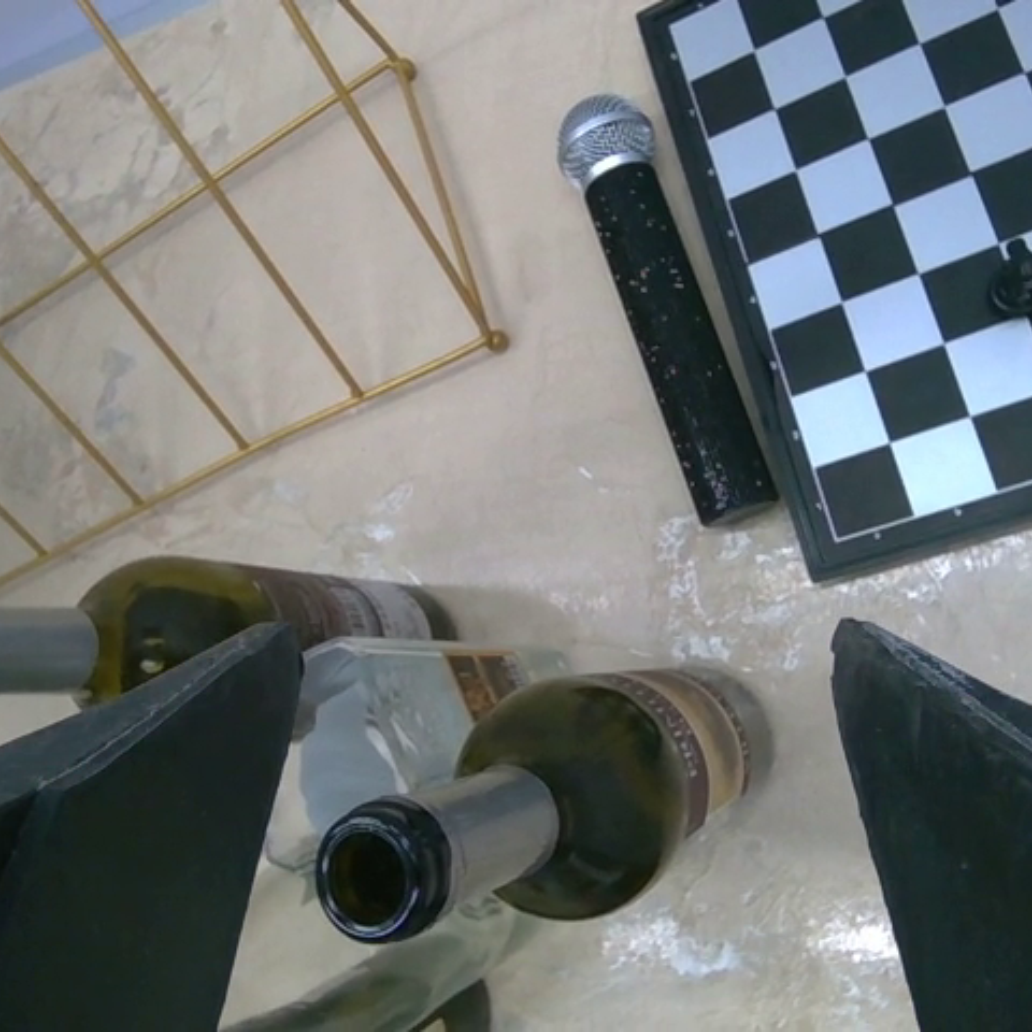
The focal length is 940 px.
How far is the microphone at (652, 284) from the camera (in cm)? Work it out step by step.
Actual size ≈ 22.5 cm
Edges: (589, 98), (733, 519)
Size in pixels = √((733 − 589)² + (519 − 98)²) = 445 px
Depth = focal length × actual size / size in pixels = 940 × 22.5 / 445 = 47.5 cm
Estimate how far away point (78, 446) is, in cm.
63.5
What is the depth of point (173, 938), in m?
0.103
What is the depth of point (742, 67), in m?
0.470
